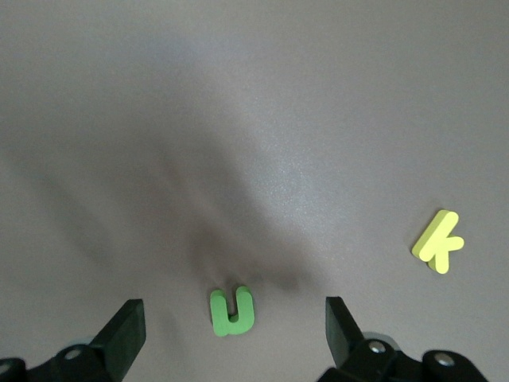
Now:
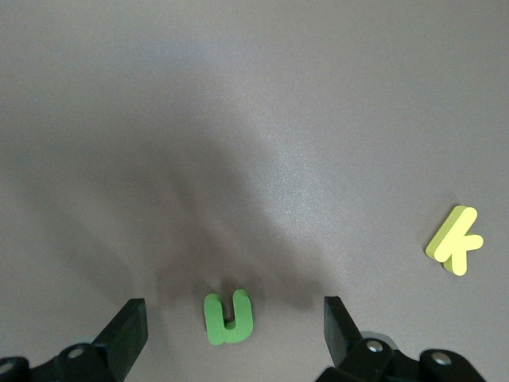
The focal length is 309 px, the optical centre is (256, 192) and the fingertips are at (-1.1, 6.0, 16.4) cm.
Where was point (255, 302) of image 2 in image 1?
[256, 298]
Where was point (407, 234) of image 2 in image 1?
[395, 236]
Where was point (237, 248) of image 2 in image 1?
[239, 248]
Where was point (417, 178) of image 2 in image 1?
[405, 185]
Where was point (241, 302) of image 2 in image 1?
[243, 299]
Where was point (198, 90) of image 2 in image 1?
[195, 87]
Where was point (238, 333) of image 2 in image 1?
[240, 325]
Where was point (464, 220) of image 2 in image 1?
[446, 223]
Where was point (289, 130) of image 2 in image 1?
[284, 132]
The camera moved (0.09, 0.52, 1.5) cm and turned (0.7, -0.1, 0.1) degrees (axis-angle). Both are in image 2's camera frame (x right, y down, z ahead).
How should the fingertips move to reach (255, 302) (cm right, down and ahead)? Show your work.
Match in image 1: (256, 298)
Lens distortion: small
Without the rotation = (256, 298) rotated by (-0.7, 0.1, -0.1) degrees = (257, 302)
Parallax in x = 257 - 255 = 2 px, too small to triangulate
Estimated depth ≈ 15.9 cm
Right of the camera = (x - centre x) · depth / focal length = (255 - 256) · 15.9 / 309 = -0.1 cm
Down from the camera = (y - centre y) · depth / focal length = (302 - 192) · 15.9 / 309 = 5.7 cm
Offset = (right, down, depth) - fingertips = (-0.1, 5.7, 15.9) - (-1.1, 6.0, 16.4) = (1.0, -0.3, -0.5) cm
Would the fingertips close on that exact spot? yes
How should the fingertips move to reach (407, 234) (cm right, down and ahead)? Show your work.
Match in image 1: (395, 236)
Lens distortion: small
Without the rotation = (395, 236) rotated by (-0.7, 0.1, -0.1) degrees = (396, 240)
Parallax in x = 396 - 407 = -11 px
Pixels from centre = 396 - 256 = 140 px
Depth = (focal length · move right - pixels from centre · move ahead) / parallax = (309 · 0.09 - 140 · 1.5) / (-11) = (27.81 - 210) / (-11) = -182.19 / (-11) = 16.6 cm
Right of the camera = (x - centre x) · depth / focal length = (407 - 256) · 16.6 / 309 = 8.1 cm
Down from the camera = (y - centre y) · depth / focal length = (234 - 192) · 16.6 / 309 = 2.3 cm
Offset = (right, down, depth) - fingertips = (8.1, 2.3, 16.6) - (-1.1, 6.0, 16.4) = (9.2, -3.7, 0.2) cm
Would the fingertips close on that exact spot? no
